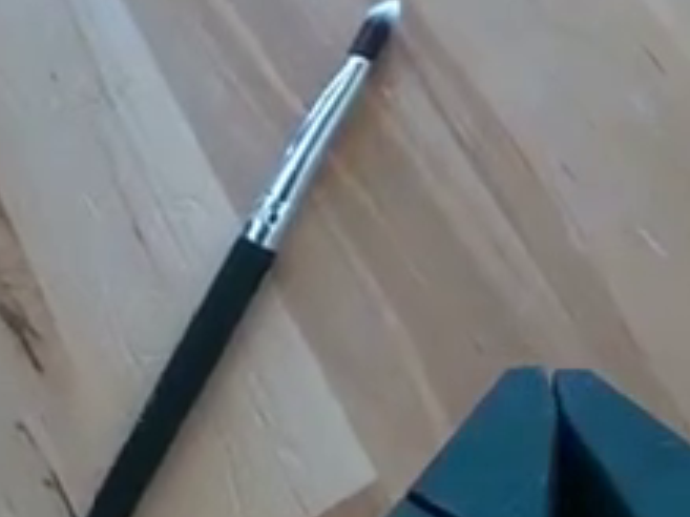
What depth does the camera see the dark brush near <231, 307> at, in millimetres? 195 mm from the camera.
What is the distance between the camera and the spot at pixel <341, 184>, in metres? The spot at pixel <341, 184> sits about 0.197 m away.
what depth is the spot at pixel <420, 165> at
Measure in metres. The depth is 0.192 m.
